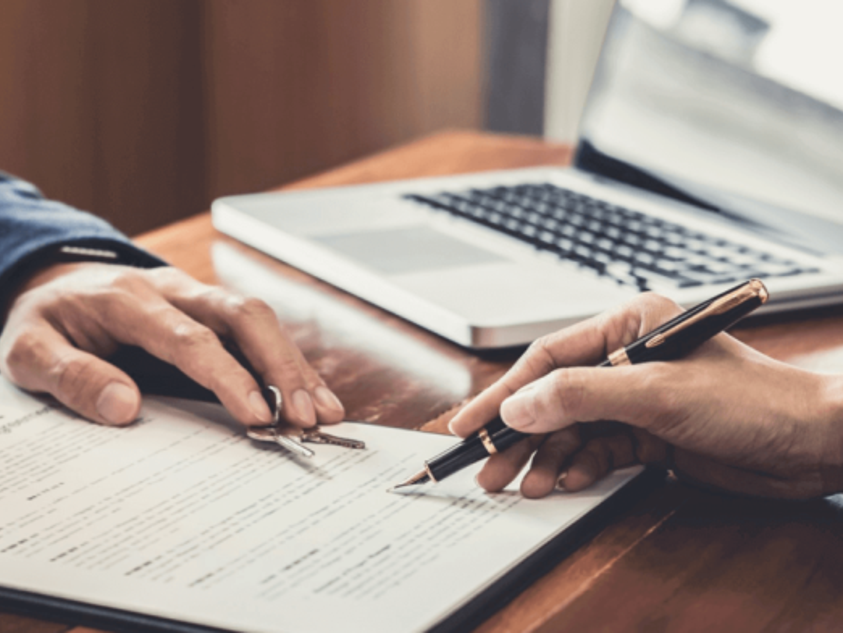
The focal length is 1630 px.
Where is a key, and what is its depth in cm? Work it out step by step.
Pixel: (273, 427)
Opposite edges: (262, 391), (296, 454)
Size in pixels = sqrt((296 - 262)**2 + (454 - 391)**2) = 72 px
True size ~ 2.5 cm
Distance = focal length * true size / size in pixels = 1630 * 2.5 / 72 = 56.6 cm
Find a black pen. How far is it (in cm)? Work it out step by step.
Pixel: (632, 354)
Opposite edges: (396, 486), (764, 289)
Size in pixels = sqrt((764 - 396)**2 + (486 - 289)**2) = 417 px
True size ~ 13.3 cm
Distance = focal length * true size / size in pixels = 1630 * 13.3 / 417 = 52.0 cm
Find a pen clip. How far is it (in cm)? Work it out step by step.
Pixel: (716, 309)
Opposite edges: (648, 343), (763, 285)
Size in pixels = sqrt((763 - 648)**2 + (343 - 285)**2) = 129 px
True size ~ 4.0 cm
Distance = focal length * true size / size in pixels = 1630 * 4.0 / 129 = 50.5 cm
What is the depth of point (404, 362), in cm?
65.0
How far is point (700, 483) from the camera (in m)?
0.53
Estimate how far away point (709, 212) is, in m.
0.83
